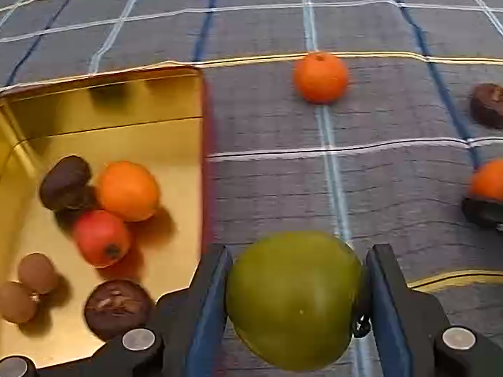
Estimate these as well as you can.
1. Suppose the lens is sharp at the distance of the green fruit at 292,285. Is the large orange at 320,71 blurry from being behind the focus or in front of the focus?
Behind the focus.
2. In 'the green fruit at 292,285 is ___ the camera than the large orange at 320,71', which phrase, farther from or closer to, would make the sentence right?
Closer to.
